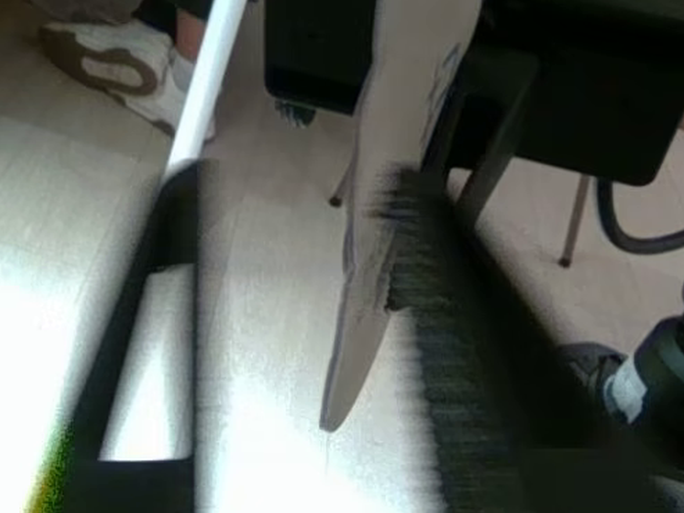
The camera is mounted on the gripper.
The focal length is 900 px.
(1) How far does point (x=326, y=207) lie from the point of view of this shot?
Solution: 166.8 centimetres
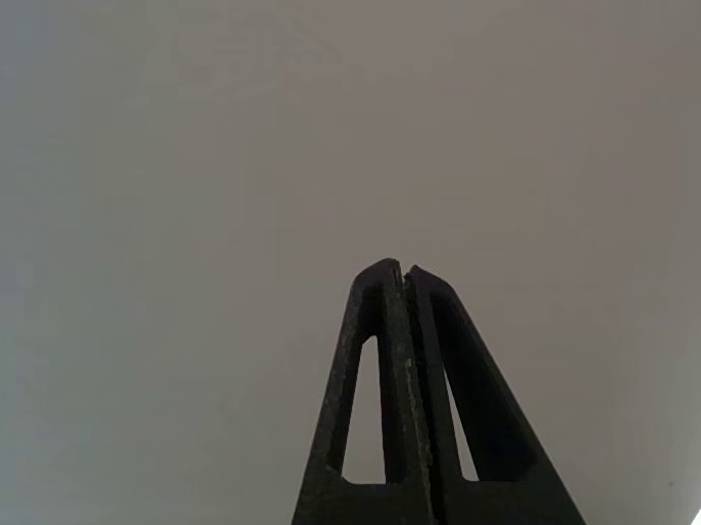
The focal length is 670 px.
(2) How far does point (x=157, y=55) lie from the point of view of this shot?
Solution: 44.8 centimetres
